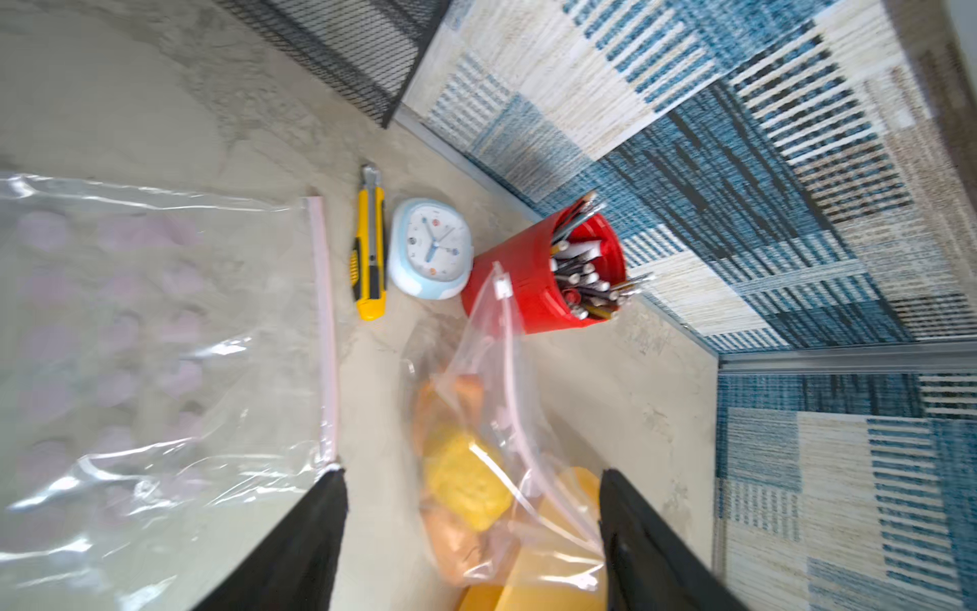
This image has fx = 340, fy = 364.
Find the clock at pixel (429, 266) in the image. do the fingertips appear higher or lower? Lower
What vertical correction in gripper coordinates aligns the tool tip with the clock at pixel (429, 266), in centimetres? Down by 5.1 centimetres
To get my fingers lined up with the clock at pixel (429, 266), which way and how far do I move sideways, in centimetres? Left by 4.7 centimetres
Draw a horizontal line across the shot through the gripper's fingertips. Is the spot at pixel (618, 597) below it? Yes
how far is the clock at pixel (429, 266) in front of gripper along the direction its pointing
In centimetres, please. About 28.1 centimetres
